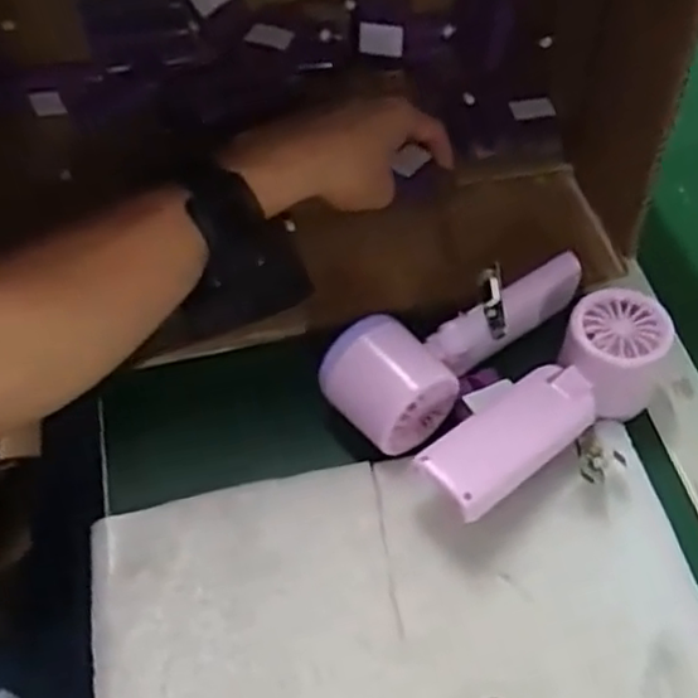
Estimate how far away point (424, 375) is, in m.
0.427
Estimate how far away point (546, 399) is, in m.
0.407
